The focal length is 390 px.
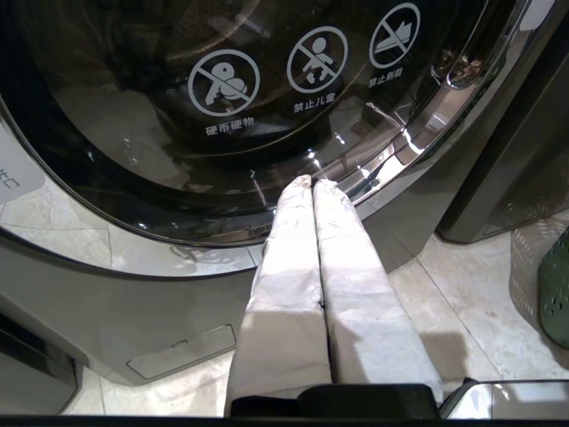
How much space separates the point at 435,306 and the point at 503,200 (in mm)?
246

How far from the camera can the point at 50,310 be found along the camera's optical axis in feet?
1.314

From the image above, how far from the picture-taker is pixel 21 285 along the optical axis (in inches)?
13.85

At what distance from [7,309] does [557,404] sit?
2.010 ft

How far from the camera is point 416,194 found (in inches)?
22.86

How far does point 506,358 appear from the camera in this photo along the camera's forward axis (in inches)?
28.82

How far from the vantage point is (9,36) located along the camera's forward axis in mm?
202

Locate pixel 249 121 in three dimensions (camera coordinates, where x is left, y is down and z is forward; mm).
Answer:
(29, -76, 320)

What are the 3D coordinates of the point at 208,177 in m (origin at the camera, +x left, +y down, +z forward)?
(0.071, -0.034, 0.363)

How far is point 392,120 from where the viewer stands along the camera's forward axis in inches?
16.36

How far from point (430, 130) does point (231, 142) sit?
0.239 m

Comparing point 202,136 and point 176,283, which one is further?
point 176,283

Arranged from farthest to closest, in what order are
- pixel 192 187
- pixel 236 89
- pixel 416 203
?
pixel 416 203 → pixel 192 187 → pixel 236 89

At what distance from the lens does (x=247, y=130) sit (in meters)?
0.327

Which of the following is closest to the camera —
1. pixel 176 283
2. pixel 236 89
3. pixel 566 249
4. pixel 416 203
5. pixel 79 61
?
pixel 79 61

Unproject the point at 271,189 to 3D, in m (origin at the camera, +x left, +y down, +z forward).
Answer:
(0.014, -0.025, 0.406)

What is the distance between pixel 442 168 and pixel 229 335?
0.424m

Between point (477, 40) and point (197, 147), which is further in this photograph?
point (477, 40)

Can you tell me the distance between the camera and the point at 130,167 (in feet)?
1.038

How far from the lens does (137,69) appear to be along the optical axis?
255 mm

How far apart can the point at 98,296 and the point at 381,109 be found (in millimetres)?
355

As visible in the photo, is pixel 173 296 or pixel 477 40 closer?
pixel 477 40

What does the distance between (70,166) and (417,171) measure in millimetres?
382
